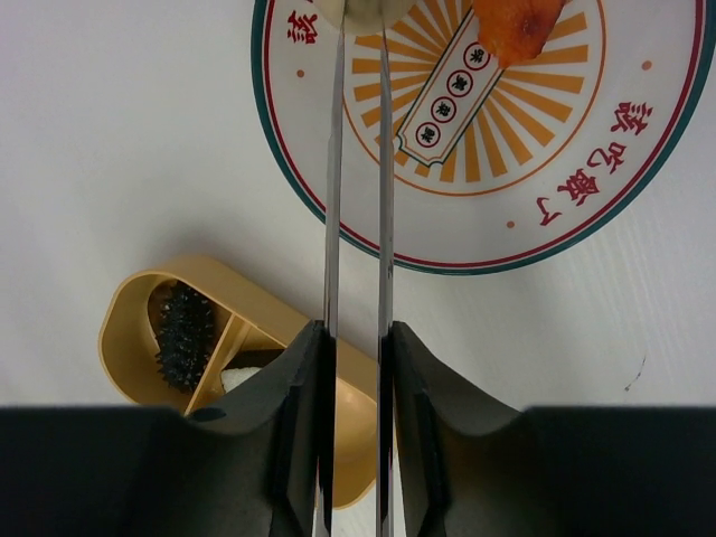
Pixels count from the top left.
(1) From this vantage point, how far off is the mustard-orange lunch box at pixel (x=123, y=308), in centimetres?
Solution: It's roughly 26.8 centimetres from the lens.
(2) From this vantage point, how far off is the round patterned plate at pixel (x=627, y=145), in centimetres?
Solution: It's roughly 20.1 centimetres from the lens.
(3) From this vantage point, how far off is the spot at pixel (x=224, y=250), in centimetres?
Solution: It's roughly 27.6 centimetres from the lens.
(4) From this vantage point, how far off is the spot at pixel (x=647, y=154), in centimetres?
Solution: It's roughly 19.7 centimetres from the lens.
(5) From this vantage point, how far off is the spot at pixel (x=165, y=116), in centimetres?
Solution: It's roughly 25.5 centimetres from the lens.
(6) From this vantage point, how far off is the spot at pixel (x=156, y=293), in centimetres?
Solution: It's roughly 27.6 centimetres from the lens.
